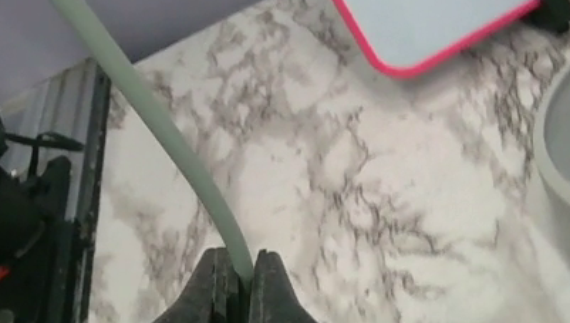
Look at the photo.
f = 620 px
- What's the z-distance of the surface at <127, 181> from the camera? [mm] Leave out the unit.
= 505
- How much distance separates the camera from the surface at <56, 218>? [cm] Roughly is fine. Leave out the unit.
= 49
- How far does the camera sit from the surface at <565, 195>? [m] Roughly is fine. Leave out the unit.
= 0.26
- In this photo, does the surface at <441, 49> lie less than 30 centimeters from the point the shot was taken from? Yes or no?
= No
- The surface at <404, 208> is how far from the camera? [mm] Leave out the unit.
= 361
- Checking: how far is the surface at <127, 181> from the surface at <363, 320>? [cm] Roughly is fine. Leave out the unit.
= 26
